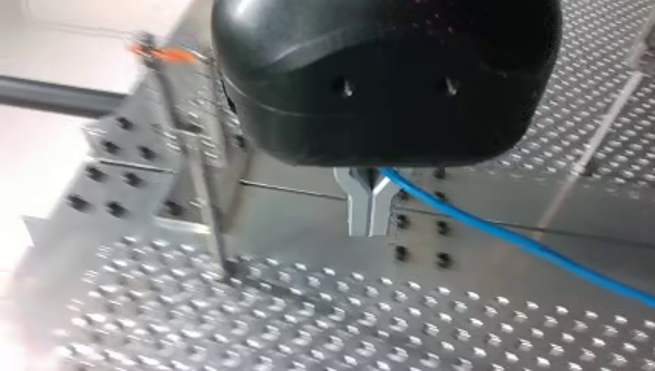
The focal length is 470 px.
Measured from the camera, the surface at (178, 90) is 44.3cm away.
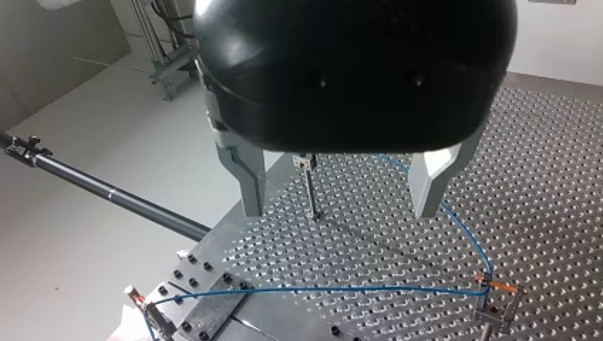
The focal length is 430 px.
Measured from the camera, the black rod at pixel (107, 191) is 81.8cm away.
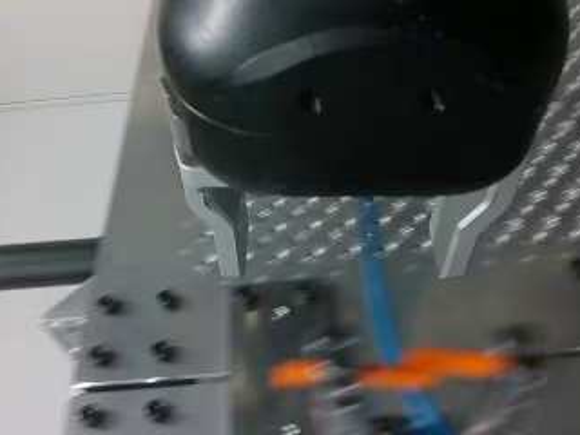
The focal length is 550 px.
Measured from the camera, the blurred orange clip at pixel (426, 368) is 24.9cm away.
